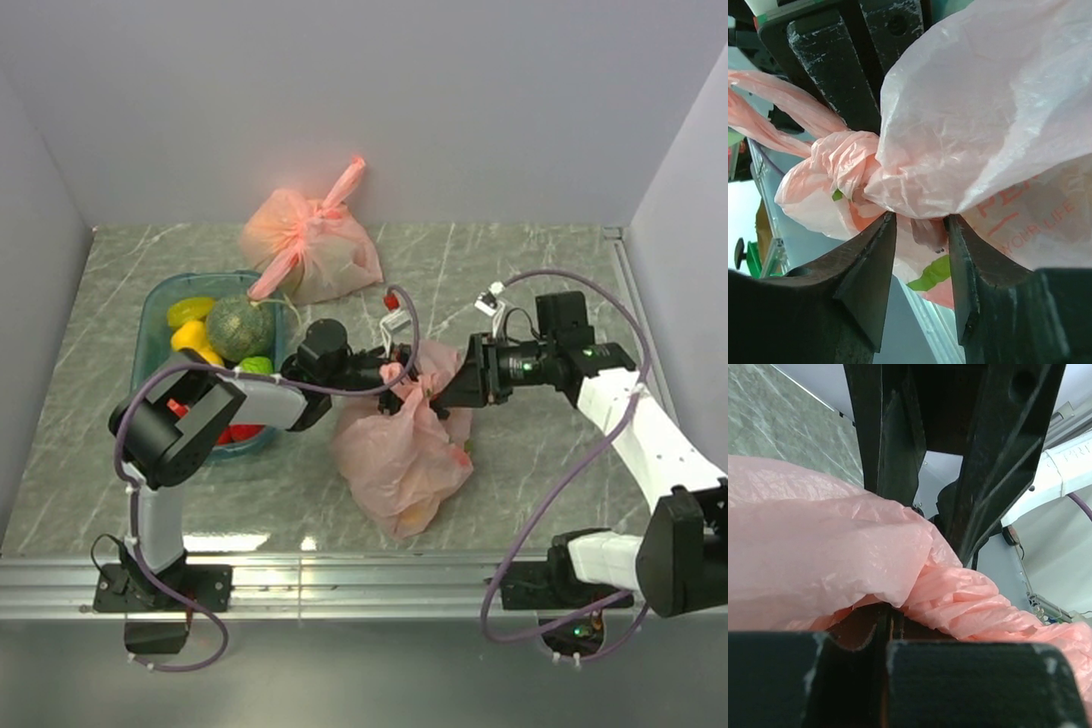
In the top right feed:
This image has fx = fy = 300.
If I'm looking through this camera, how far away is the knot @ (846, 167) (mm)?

approx. 125 mm

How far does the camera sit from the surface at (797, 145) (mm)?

approx. 142 mm

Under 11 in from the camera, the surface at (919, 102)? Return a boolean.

true

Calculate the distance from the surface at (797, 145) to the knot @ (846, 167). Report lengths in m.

approx. 0.033 m

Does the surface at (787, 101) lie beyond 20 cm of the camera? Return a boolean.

false

